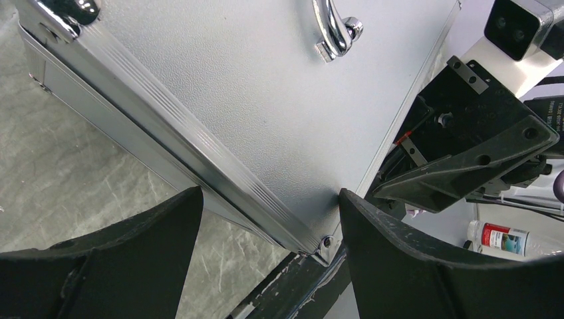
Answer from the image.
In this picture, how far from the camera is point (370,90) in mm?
164 mm

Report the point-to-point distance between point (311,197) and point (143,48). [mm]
92 mm

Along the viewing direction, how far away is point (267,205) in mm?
121 mm

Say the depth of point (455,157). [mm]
211 mm

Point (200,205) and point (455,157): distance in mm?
184 mm

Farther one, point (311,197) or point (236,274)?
Point (236,274)

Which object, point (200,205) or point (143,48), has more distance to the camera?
Point (200,205)

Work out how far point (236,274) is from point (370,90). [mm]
238 mm

